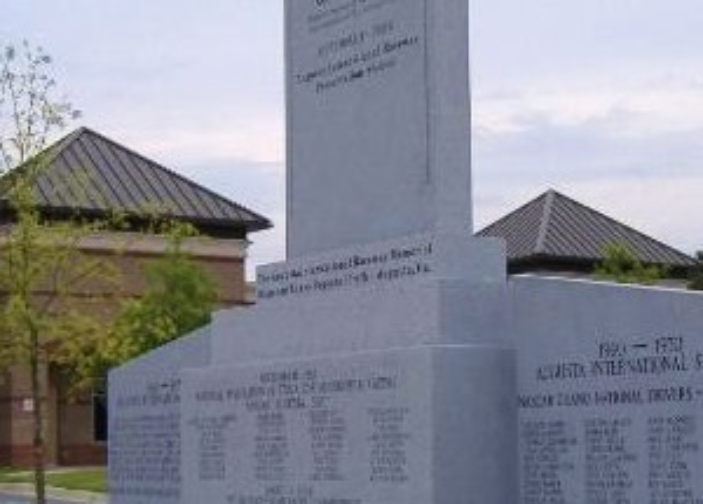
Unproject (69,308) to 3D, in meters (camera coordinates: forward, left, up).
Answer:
(25.60, 4.35, -0.87)

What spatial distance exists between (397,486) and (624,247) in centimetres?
4632

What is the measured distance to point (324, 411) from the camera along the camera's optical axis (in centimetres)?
862

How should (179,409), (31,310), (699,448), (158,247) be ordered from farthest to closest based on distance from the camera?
1. (158,247)
2. (31,310)
3. (179,409)
4. (699,448)

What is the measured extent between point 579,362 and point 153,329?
32422 millimetres

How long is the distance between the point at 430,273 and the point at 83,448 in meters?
47.9

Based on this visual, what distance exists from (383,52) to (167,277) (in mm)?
37970

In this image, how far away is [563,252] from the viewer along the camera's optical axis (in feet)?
179

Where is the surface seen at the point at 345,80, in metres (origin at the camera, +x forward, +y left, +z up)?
(9.02, 0.03, 0.93)

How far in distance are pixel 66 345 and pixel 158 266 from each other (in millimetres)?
22900

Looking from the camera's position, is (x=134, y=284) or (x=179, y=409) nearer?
(x=179, y=409)

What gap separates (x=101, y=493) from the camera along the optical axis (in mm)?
35746

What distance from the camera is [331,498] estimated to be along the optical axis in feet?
27.8

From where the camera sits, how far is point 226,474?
31.1ft

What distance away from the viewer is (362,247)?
8.76 metres

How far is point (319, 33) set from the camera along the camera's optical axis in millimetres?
9269

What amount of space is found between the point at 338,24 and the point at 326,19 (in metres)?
0.12

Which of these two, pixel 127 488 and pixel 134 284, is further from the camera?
pixel 134 284

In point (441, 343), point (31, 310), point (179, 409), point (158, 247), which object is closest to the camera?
point (441, 343)

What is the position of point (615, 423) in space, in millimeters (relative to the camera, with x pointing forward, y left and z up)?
(7169, -1161, -754)

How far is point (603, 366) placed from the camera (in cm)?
730

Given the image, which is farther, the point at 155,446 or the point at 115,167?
the point at 115,167

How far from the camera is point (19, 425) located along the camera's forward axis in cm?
5254
